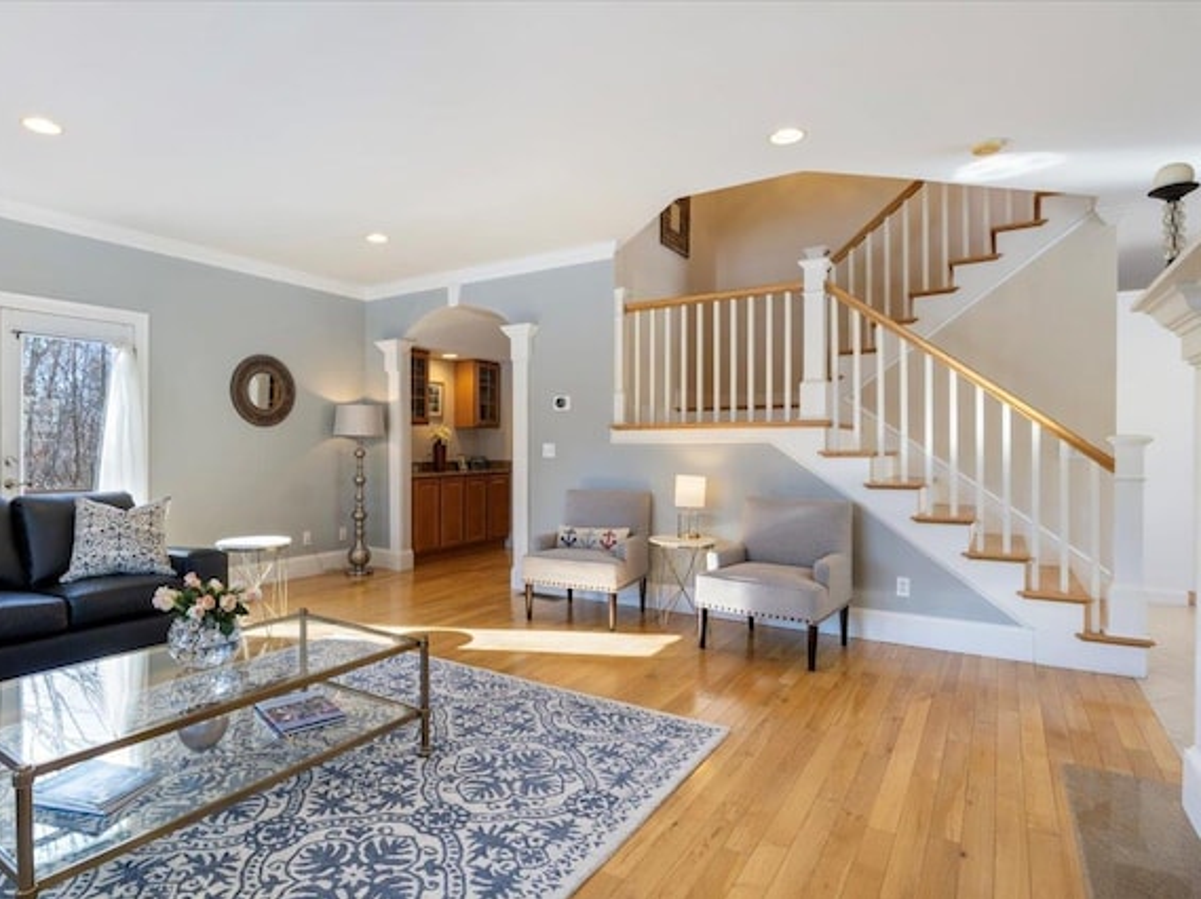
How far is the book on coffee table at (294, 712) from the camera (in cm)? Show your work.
Opposite edges: (262, 722), (336, 704)
True size ≈ 27.0 cm
Apparent size = √((336 - 262)² + (722 - 704)²) = 76 px
Focal length ≈ 680 px
Depth = focal length · true size / apparent size = 680 · 27.0 / 76 = 241.6 cm
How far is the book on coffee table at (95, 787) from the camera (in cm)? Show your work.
Opposite edges: (33, 786), (151, 786)
True size ≈ 32.8 cm
Apparent size = 151 - 33 = 118 px
Depth = focal length · true size / apparent size = 680 · 32.8 / 118 = 189.0 cm
